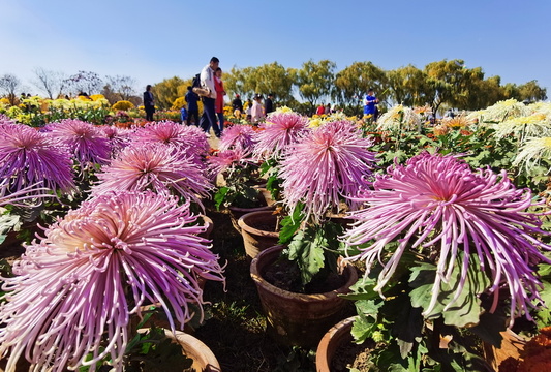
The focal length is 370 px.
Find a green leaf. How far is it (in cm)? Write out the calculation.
Location: (448, 292)
Edges: (409, 284), (482, 292)
Size in pixels = √((482 − 409)² + (292 − 284)²) = 73 px
Physical size ≈ 8.1 cm
Distance from the camera = focal length × physical size / size in pixels = 370 × 8.1 / 73 = 41.1 cm
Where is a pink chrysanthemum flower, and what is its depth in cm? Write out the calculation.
Location: (154, 173)
Edges: (101, 168), (206, 177)
Size in pixels = √((206 − 101)² + (177 − 168)²) = 105 px
Physical size ≈ 18.7 cm
Distance from the camera = focal length × physical size / size in pixels = 370 × 18.7 / 105 = 65.9 cm
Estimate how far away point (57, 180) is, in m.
0.769
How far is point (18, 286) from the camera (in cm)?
40.6
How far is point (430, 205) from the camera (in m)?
0.422
